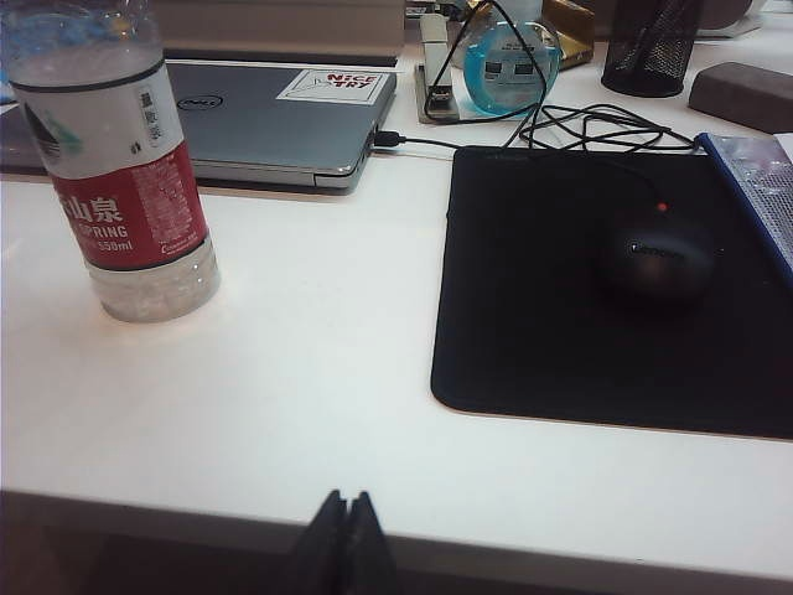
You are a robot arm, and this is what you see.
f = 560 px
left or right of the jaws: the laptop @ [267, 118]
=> left
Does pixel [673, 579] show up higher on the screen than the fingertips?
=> no
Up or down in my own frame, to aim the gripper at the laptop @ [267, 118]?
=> down
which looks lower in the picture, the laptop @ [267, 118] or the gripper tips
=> the gripper tips
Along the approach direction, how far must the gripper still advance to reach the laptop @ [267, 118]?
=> 421 mm
